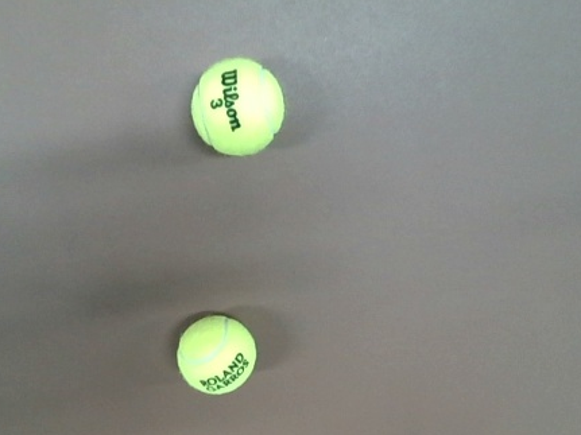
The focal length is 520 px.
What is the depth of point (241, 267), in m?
0.46
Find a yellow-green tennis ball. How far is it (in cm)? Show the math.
Position in the image: (239, 103)
Opposite edges: (237, 58), (237, 155)
Span in the image = 155 − 58 = 97 px
Actual span ≈ 6.8 cm
Distance from the camera = focal length × actual span / span in the image = 520 × 6.8 / 97 = 36.5 cm
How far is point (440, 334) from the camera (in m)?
0.49
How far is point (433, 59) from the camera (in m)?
0.41
